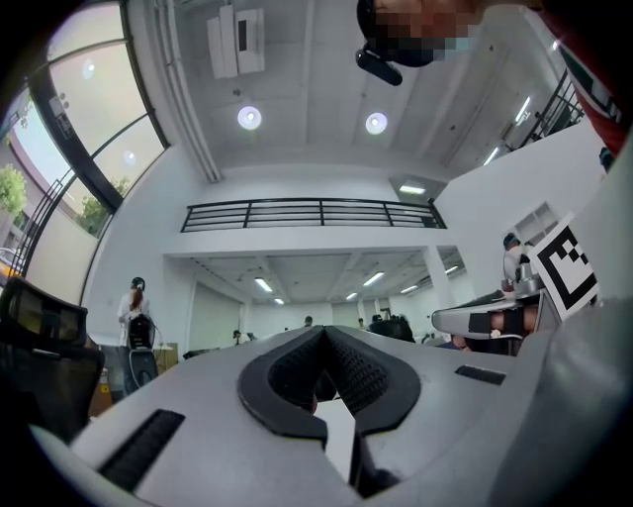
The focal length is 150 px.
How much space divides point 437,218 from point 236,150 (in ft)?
19.158

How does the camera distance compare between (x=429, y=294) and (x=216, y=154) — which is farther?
(x=429, y=294)

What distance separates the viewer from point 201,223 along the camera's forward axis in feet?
8.428

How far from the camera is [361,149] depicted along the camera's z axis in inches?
159.03

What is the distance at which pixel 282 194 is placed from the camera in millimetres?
3178

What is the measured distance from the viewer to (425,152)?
14.063 ft

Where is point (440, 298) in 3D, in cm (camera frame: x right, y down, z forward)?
(219.5, 85.6, 225.1)

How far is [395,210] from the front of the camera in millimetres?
3154

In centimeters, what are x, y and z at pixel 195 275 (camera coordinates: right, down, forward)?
(-302.6, 57.0, 293.9)

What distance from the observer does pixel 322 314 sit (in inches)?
258.55

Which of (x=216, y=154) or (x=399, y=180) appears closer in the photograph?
(x=216, y=154)

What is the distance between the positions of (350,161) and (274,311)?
6481 millimetres

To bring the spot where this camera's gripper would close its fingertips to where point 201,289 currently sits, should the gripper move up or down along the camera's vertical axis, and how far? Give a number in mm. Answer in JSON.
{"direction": "down", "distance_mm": 927}

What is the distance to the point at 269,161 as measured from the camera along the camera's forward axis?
11.007ft

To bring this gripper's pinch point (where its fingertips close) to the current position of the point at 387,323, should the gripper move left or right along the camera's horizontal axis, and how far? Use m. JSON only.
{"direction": "right", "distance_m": 0.361}

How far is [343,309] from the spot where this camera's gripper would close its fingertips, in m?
7.292

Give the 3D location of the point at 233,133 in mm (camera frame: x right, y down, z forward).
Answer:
(-2390, -3260, 3090)

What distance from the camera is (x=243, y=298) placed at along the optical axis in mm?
5463

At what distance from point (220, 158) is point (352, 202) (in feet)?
12.694

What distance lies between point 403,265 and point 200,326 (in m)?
5.743

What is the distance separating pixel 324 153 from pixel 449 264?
17.588ft

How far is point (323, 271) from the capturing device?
3.825m

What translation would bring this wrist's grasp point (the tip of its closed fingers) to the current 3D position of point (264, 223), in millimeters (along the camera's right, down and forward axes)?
(-1103, -611, 2638)

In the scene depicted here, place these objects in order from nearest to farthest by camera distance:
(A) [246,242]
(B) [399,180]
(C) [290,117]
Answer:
1. (A) [246,242]
2. (C) [290,117]
3. (B) [399,180]

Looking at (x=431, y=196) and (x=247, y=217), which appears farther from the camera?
(x=431, y=196)

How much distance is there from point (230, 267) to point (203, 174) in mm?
2531

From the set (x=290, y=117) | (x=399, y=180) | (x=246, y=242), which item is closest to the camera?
(x=246, y=242)
